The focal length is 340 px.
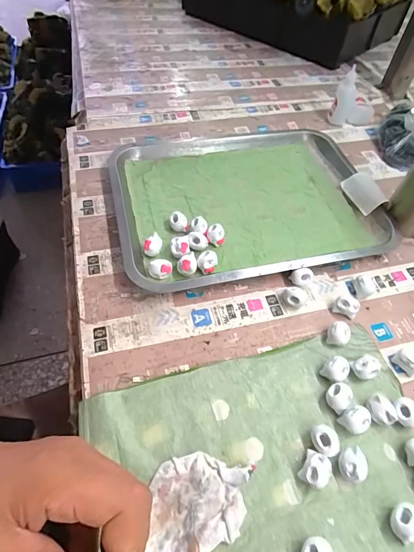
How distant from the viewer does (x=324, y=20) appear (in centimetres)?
71.9

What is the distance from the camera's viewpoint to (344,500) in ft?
0.920

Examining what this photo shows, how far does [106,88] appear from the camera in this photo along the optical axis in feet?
2.146

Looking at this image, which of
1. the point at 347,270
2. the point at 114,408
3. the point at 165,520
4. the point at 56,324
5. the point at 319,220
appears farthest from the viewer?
the point at 56,324

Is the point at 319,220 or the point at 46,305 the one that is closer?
the point at 319,220

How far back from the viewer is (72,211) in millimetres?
451

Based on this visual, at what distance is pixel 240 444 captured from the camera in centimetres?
29.7

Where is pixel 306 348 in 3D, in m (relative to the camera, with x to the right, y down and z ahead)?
(0.104, 0.076, 0.354)

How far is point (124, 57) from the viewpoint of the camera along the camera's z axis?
0.745 metres

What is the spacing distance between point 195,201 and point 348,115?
1.146 feet

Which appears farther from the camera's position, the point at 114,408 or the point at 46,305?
the point at 46,305

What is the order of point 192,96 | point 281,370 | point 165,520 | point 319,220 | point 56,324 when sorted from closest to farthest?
point 165,520 < point 281,370 < point 319,220 < point 192,96 < point 56,324

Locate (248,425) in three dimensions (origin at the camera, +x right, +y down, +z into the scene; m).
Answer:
(0.038, 0.135, 0.308)

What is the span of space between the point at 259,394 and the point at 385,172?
42.5 cm

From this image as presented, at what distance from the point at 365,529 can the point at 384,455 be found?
0.201ft

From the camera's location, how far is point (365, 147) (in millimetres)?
584

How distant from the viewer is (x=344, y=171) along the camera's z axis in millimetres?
516

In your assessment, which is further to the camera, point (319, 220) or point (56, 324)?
point (56, 324)

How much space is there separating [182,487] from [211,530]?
0.036 meters

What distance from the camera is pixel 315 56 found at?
2.557 ft

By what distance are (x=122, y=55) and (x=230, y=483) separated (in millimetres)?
839

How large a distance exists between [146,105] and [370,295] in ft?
1.647

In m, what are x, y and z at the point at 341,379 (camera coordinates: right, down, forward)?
(0.130, 0.100, 0.327)
